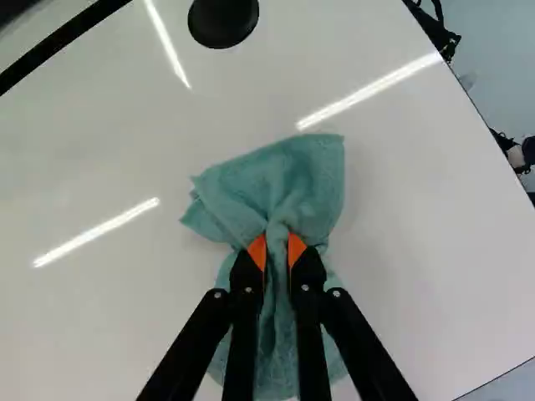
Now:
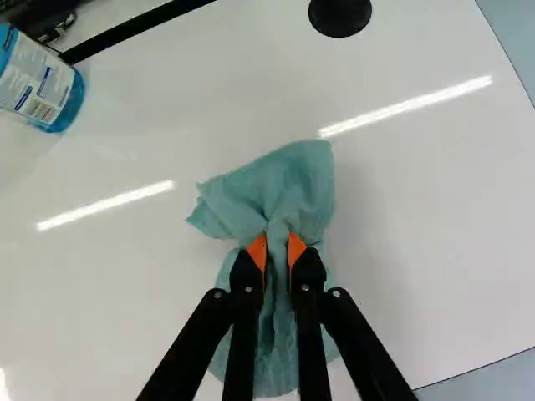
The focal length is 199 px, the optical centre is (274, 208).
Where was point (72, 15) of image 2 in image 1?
out of view
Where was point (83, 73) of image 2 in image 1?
out of view
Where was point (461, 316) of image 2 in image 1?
[393, 337]
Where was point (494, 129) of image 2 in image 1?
[412, 114]
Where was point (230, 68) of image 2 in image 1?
[112, 87]
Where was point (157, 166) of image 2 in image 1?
[50, 208]
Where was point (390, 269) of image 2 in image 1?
hidden
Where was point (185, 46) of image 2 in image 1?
[66, 70]
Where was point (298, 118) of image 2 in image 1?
[189, 133]
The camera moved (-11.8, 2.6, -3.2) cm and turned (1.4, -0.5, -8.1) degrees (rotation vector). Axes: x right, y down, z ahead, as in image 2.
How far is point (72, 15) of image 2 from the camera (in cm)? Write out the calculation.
Same point in image 1: out of view, so can't triangulate
Depth by eye ≈ 30.7 cm
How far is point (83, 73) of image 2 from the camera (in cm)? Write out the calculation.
Same point in image 1: out of view, so can't triangulate
Depth by eye ≈ 31.3 cm
